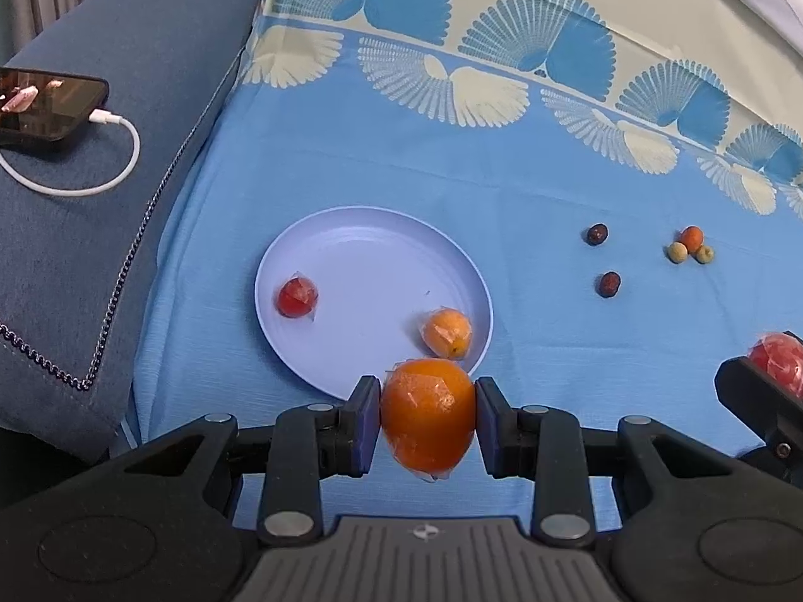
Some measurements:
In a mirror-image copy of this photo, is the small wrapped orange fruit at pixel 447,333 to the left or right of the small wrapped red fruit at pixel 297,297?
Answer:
left
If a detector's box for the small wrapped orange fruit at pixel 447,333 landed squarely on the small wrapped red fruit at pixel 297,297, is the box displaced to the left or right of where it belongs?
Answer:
left
